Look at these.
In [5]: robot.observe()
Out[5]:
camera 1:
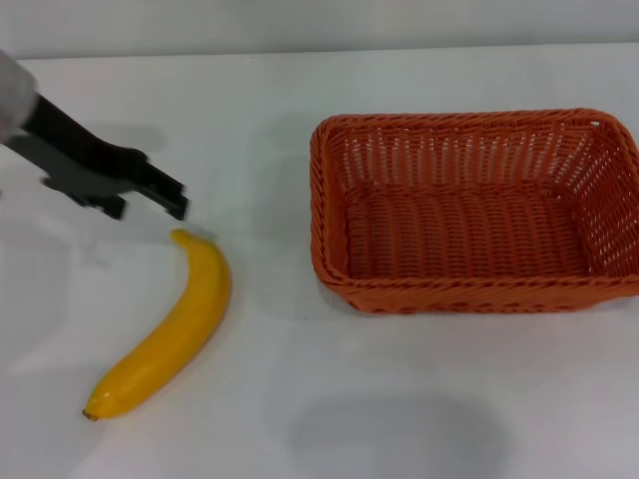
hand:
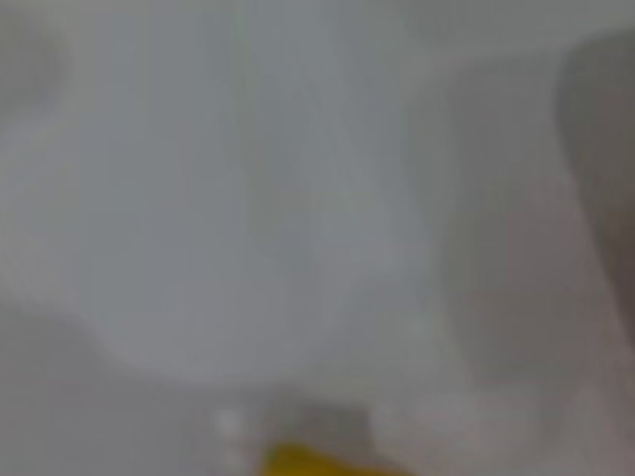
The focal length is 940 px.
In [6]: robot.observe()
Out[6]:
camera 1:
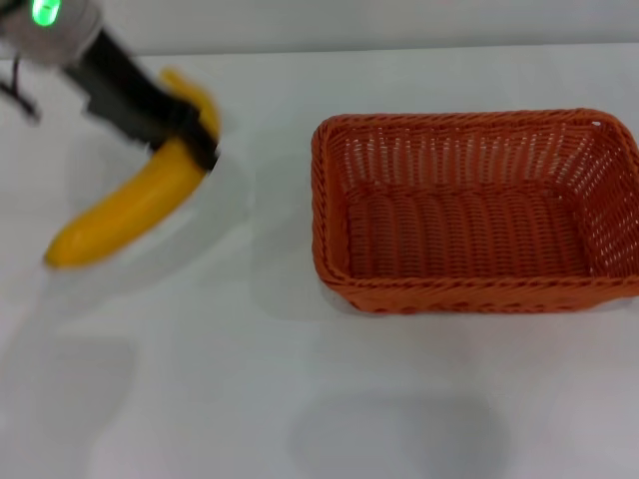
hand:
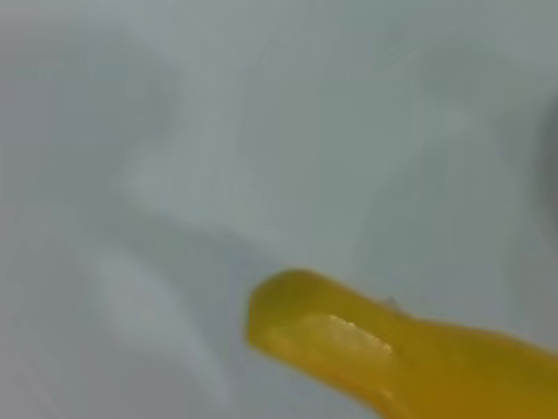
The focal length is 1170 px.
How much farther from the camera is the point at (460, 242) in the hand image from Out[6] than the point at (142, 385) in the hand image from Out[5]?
81 millimeters
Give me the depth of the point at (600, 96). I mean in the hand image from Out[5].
Approx. 362 millimeters
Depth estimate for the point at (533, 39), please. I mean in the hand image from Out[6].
Approx. 374 millimeters
